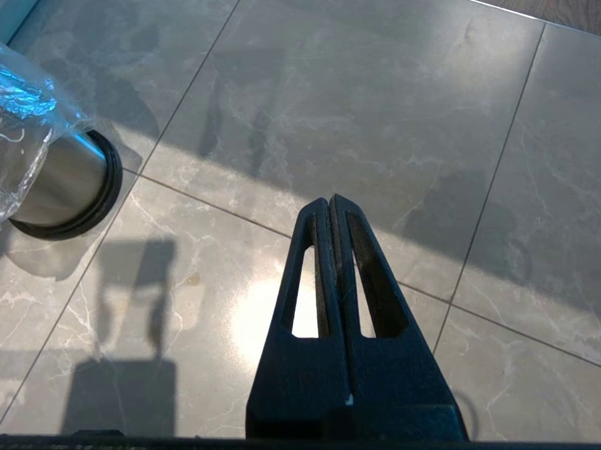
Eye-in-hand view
Please report how much more distance separates the camera from pixel 442,34 than from pixel 517,316. Report lengths in inches. No need to be exact.
Answer: 6
How far is pixel 537,73 from me, looking through this camera? Report lengths in inches. No need to be exact.
Answer: 29
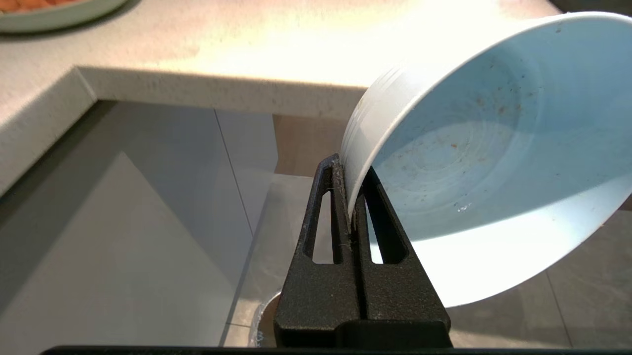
Please report how much more distance separates the camera from pixel 419,16 than from pixel 45,55. Report lengths in inches. No need to be exact.
Answer: 2
How far is pixel 265,291 from me, looking through this camera? Report lengths in inches. No need to be exact.
Answer: 38
